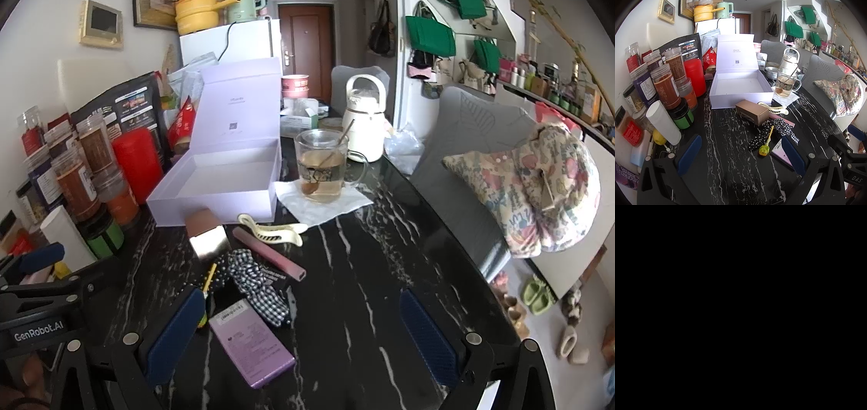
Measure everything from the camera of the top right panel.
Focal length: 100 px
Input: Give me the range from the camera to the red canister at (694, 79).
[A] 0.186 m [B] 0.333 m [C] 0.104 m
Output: [B]
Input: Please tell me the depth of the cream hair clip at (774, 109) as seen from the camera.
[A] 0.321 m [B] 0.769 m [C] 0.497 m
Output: [A]
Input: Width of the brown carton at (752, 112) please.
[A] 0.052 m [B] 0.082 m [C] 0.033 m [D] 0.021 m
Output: [A]
